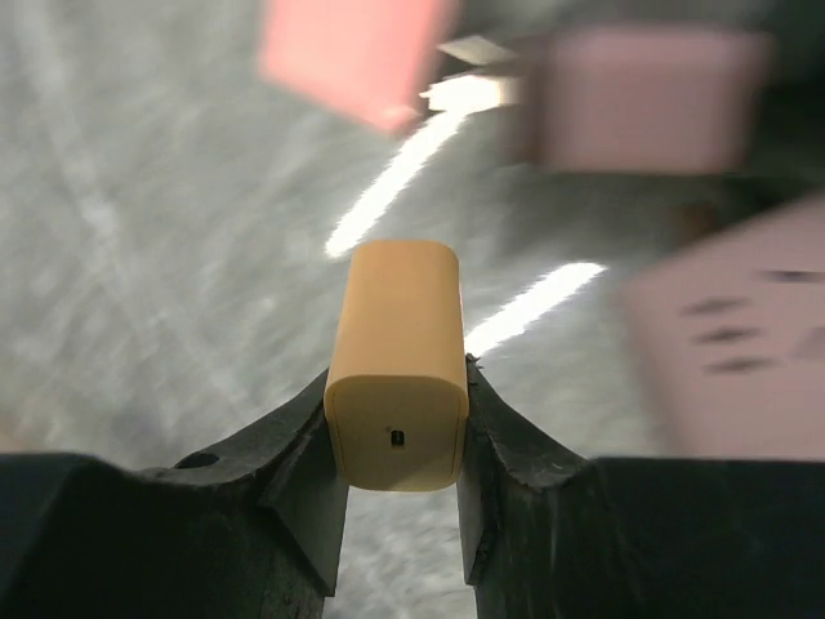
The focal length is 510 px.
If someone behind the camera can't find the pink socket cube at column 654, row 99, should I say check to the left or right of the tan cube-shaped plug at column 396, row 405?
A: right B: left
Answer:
A
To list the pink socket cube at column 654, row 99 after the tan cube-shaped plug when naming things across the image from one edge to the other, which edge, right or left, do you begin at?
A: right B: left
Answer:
B
